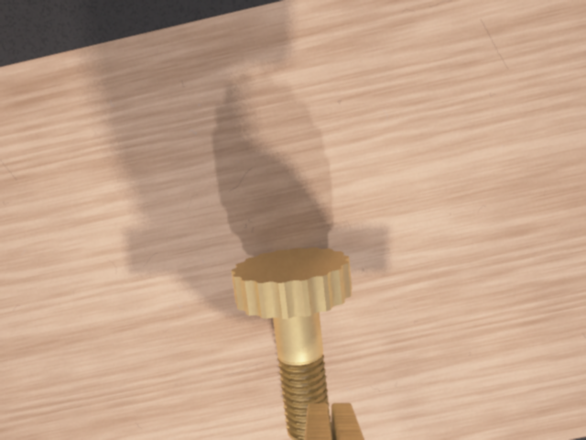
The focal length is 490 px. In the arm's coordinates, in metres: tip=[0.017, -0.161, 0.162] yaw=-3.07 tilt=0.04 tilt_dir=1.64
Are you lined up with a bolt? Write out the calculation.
Bolt: at (297, 337)
Where the gripper would land: (317, 331)
Error right in the image ≈ -0.009 m
Error up in the image ≈ 0.000 m
Image right, in the arm's axes = (cos(yaw), sin(yaw)) = (cos(-3.07), sin(-3.07)) = (-0.997, -0.072)
Image up, in the arm's axes = (-sin(yaw), cos(yaw)) = (0.072, -0.997)
Move = error right · image right + error up · image up = -0.009 · (-0.997, -0.072) + 0.000 · (0.072, -0.997) = (0.009, 0.001) m
Target = tip + move = (0.017, -0.161) + (0.009, 0.001) = (0.026, -0.160) m
Length of the move = √(0.009² + 0.001²) = 0.009 m
Lined up (within 0.02 m)? 0.009 < 0.02, so yes
